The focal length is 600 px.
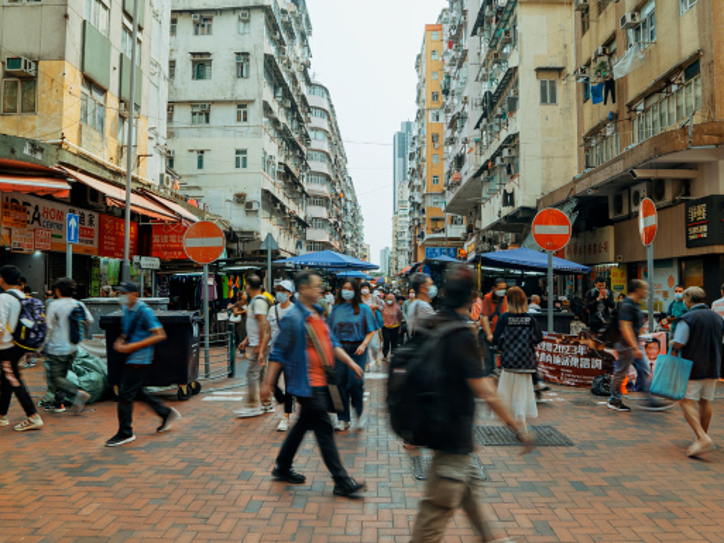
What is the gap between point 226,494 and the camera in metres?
4.83

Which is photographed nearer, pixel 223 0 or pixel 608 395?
pixel 608 395

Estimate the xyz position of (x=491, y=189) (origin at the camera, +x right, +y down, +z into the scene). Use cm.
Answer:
(679, -427, 3123)

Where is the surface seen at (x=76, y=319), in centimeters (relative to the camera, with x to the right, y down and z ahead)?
(-349, 59, 749)

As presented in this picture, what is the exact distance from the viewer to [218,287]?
21.3 metres

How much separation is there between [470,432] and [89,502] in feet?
10.4

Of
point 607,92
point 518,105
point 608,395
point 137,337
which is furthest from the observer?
point 518,105

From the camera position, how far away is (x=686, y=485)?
4945 mm

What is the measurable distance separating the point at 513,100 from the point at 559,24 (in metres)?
3.54

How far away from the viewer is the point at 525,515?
4.33 metres

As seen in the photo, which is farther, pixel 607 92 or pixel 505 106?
pixel 505 106

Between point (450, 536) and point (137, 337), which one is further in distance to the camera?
point (137, 337)

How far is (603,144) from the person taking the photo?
20744mm

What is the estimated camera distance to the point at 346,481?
186 inches

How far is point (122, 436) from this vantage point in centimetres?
635

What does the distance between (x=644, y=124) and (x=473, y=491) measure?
56.8 feet

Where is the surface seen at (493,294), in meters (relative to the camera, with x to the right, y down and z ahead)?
(2.21, 0.38, 10.06)

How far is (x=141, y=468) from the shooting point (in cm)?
551

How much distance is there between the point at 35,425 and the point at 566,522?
5.91 meters

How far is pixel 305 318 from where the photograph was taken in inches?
197

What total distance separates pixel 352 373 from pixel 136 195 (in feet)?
44.3

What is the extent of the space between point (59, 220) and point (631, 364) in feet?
45.9

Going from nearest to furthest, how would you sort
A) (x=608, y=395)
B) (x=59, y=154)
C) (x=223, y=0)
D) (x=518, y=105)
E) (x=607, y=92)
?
(x=608, y=395) < (x=59, y=154) < (x=607, y=92) < (x=518, y=105) < (x=223, y=0)
